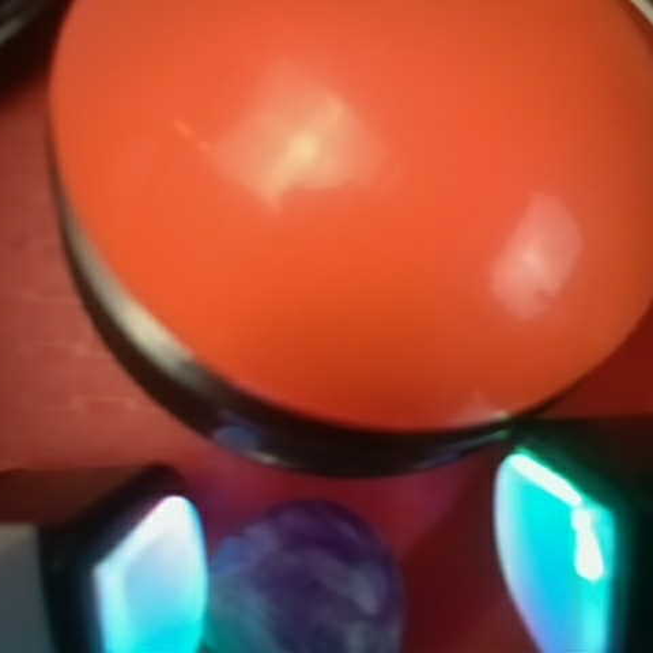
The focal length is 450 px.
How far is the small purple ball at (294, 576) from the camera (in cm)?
5.9
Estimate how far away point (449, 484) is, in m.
0.072
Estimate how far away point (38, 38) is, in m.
0.071
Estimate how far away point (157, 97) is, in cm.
4.0
